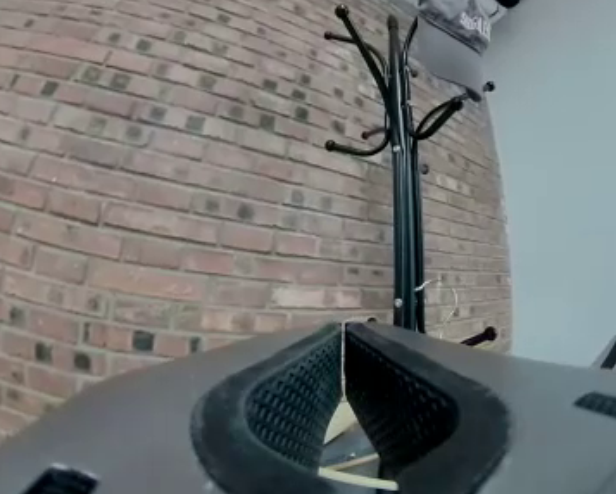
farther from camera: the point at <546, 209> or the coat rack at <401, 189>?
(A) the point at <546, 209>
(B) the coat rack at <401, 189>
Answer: (A) the point at <546, 209>
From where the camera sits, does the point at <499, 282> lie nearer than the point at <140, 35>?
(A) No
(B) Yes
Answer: (A) No
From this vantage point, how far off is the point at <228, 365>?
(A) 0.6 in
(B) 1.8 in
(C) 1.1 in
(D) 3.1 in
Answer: (D) 3.1 in
